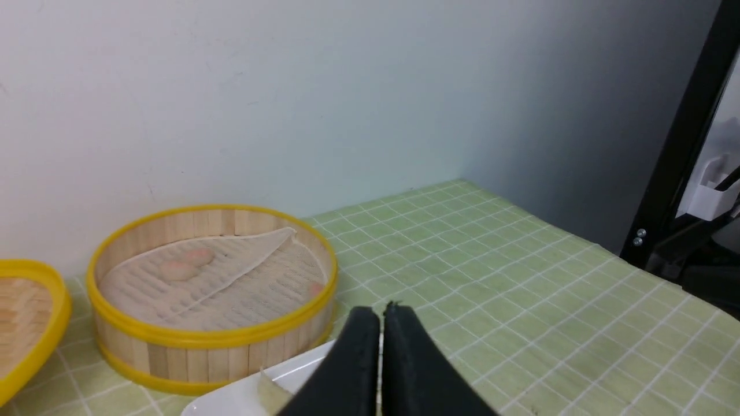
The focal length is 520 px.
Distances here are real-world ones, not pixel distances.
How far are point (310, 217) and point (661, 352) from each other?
0.53m

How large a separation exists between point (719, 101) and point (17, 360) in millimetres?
1007

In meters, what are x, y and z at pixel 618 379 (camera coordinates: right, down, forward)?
(0.278, 0.188, 0.595)

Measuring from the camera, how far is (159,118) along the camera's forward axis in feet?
1.98

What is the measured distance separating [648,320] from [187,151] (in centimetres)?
65.2

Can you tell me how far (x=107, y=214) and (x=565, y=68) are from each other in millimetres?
985

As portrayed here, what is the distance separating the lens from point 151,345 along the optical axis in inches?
18.18

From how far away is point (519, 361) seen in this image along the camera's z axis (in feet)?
1.96

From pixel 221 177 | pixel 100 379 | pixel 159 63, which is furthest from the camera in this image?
pixel 221 177

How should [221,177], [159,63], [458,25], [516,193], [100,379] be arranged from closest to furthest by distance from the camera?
1. [100,379]
2. [159,63]
3. [221,177]
4. [458,25]
5. [516,193]

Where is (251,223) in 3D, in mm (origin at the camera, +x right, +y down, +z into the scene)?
(-154, 11, 664)

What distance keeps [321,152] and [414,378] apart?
731mm

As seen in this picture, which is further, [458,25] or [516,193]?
[516,193]

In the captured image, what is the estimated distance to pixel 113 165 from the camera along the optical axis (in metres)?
0.59

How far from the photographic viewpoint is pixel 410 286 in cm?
71.3

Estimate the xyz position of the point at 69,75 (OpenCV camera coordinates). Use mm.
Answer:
(-302, -138, 524)

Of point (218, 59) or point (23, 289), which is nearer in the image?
point (23, 289)

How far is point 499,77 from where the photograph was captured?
1.02 m

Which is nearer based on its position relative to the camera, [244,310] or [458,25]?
[244,310]

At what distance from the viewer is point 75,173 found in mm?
569

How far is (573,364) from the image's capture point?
60.7 centimetres

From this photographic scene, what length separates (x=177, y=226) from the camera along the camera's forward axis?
2.068 feet
